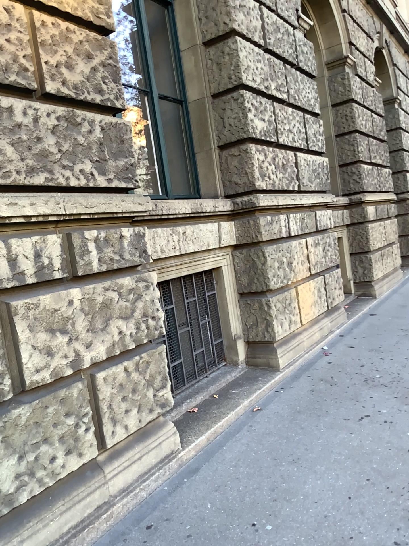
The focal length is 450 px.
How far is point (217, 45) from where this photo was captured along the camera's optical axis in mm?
4473

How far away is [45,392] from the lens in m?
2.29

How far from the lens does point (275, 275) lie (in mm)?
4688

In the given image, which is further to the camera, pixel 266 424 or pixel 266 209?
pixel 266 209

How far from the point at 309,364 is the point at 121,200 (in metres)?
2.88

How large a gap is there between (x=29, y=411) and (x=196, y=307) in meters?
2.23

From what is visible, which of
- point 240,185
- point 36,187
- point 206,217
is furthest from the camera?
point 240,185

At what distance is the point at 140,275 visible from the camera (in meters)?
2.96

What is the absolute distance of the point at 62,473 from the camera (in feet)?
7.80

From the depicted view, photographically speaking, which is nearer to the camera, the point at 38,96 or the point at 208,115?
the point at 38,96

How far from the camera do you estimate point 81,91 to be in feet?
8.82

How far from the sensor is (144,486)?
2.77 metres

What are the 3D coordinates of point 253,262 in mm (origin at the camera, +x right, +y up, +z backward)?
(513, 48, -4629)

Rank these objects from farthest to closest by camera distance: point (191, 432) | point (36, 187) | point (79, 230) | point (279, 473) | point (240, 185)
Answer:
point (240, 185) → point (191, 432) → point (279, 473) → point (79, 230) → point (36, 187)

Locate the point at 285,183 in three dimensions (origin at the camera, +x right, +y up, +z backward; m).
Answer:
(0.90, 0.92, -4.97)

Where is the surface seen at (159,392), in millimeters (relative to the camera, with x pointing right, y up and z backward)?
(-295, -845, -3045)

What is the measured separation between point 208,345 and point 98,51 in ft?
9.11

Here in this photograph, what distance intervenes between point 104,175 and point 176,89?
226cm

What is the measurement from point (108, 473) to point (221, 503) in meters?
0.67

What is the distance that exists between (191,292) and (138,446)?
65.8 inches

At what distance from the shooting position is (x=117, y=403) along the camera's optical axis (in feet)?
8.89

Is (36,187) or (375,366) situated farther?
(375,366)

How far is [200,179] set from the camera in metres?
4.59
